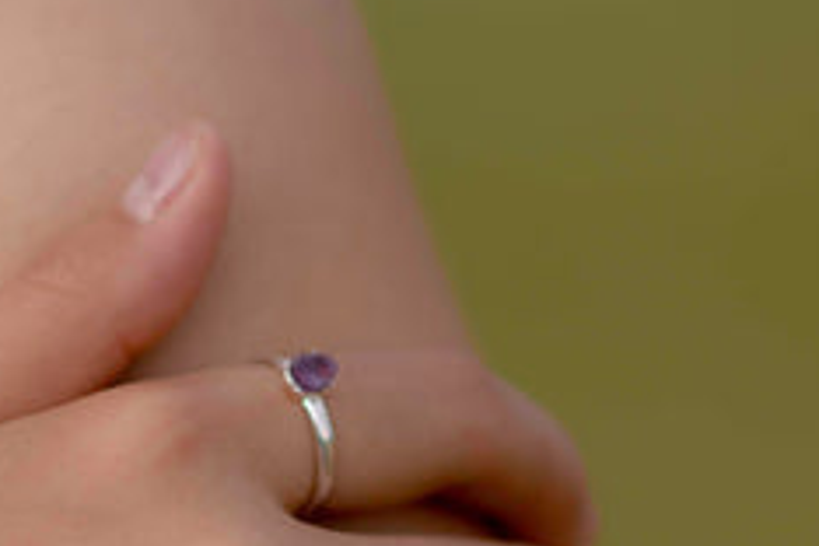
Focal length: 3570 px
I'd like the distance from the camera to the silver ring located at (316, 414).
Options: 10.5 inches | 17.0 inches
17.0 inches
